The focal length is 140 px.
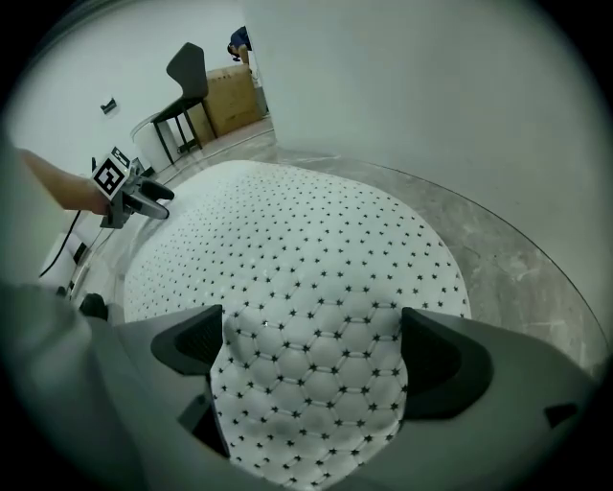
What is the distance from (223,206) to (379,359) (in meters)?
0.269

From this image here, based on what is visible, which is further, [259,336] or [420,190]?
[420,190]

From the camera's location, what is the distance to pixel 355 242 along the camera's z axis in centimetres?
13.6

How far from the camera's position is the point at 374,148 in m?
0.208

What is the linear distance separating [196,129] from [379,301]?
80.18 inches

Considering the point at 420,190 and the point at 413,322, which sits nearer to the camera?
the point at 413,322

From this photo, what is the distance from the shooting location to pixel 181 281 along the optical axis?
0.137 m

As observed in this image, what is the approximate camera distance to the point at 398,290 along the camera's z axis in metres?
0.103

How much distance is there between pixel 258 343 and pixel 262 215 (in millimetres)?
144

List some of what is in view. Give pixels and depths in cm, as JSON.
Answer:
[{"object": "mat", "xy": [298, 258], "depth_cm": 13.5}]

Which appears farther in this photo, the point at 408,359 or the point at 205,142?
the point at 205,142

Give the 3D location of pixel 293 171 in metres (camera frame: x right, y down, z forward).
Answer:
(-0.027, -0.125, 0.247)

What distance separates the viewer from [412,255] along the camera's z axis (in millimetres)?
120

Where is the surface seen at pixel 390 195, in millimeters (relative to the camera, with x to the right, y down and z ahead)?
(106, -59, 170)

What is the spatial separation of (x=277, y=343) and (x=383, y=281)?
0.316 feet

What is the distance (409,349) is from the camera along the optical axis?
8.2cm

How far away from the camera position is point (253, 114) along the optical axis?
3.863 ft

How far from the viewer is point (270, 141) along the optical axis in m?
0.443
